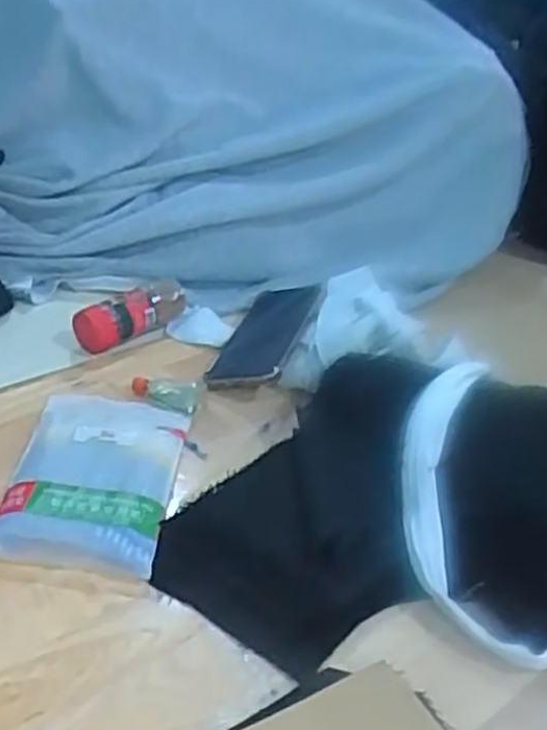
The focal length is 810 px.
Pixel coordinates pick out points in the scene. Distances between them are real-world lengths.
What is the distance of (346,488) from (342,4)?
61.0 cm

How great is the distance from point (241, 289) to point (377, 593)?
0.422 m

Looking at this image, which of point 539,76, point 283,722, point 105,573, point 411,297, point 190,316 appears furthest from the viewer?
point 539,76

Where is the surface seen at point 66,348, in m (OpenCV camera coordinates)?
(-0.189, -0.014, 0.737)

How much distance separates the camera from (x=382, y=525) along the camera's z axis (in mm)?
530

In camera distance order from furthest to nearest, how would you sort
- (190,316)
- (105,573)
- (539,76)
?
(539,76)
(190,316)
(105,573)

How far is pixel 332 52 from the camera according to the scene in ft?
2.973

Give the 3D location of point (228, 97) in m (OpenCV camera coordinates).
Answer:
(-0.046, -0.272, 0.846)

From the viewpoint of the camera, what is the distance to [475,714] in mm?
457

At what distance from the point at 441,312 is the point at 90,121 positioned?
16.42 inches

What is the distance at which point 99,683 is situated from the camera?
1.493ft

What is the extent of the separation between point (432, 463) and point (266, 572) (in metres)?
0.136

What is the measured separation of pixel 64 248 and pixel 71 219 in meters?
0.033

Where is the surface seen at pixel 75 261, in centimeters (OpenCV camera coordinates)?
(-19.9, -10.4, 81.9)

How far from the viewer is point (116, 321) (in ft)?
2.384

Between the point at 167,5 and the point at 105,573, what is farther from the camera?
the point at 167,5

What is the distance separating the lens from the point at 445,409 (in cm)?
58.2

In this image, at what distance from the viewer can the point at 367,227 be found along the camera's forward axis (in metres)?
0.874

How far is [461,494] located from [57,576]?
0.885 feet

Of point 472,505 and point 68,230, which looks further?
point 68,230

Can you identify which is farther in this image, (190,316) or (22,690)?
(190,316)

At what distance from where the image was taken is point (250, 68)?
859mm

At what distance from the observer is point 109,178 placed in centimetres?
83.8
